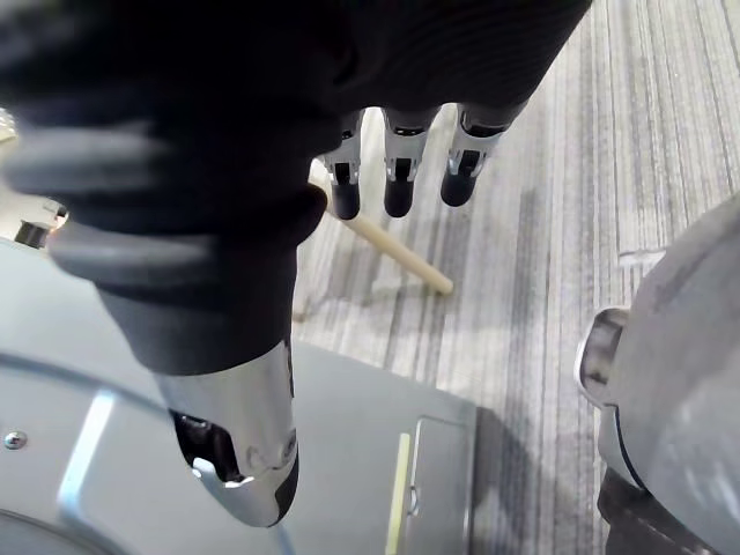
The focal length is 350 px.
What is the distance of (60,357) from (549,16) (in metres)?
0.245

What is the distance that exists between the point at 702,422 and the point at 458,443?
1.169 feet

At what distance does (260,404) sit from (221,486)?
0.067 feet

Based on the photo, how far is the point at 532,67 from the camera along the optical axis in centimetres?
6.5

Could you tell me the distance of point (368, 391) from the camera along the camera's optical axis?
0.320 metres

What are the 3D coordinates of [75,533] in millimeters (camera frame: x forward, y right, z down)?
(174, -146, 124)

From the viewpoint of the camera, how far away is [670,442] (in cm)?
7.7

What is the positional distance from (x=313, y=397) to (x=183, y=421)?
0.229 meters

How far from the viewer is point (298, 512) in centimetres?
25.8

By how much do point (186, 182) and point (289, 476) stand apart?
2.54 inches

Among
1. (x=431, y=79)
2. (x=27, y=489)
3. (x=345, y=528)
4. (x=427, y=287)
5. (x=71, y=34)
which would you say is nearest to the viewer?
(x=71, y=34)

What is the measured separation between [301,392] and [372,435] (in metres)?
0.085

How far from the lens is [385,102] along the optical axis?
6.6 centimetres

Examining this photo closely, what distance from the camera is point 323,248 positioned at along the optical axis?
0.853 m

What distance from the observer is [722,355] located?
7.0cm

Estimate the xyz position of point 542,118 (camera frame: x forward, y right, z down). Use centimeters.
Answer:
(54.4, 28.3, -26.9)

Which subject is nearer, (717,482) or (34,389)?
(717,482)

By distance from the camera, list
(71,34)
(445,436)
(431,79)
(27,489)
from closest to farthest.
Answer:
(71,34)
(431,79)
(27,489)
(445,436)

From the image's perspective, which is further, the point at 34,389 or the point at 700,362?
the point at 34,389

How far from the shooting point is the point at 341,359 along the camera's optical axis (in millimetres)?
308

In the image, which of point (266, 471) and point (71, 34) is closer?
point (71, 34)

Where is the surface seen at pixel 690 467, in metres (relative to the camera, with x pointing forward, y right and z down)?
(0.072, 0.070, 0.037)

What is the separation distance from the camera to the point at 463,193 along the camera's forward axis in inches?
6.51
